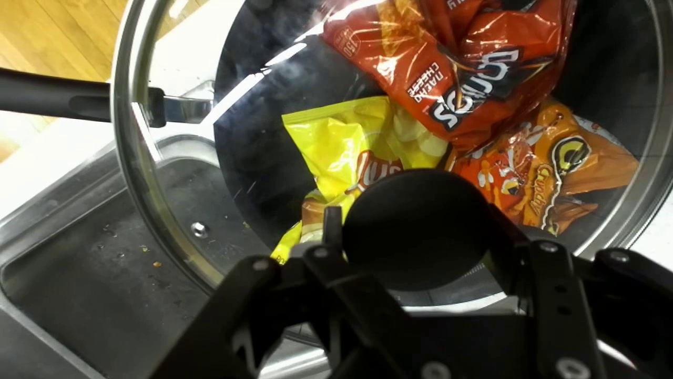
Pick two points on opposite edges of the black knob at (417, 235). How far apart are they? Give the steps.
Actual span ≈ 4.9 cm
Endpoints: (414, 170), (421, 289)
Span in pixels = √((421 - 414)² + (289 - 170)²) = 119 px
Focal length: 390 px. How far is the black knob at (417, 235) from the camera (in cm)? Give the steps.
Depth = focal length · actual span / span in pixels = 390 · 4.9 / 119 = 16.1 cm
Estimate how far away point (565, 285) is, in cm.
9.9
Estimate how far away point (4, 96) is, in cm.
23.0
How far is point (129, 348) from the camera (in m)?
0.543
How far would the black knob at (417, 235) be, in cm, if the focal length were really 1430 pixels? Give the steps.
Depth = focal length · actual span / span in pixels = 1430 · 4.9 / 119 = 58.9 cm
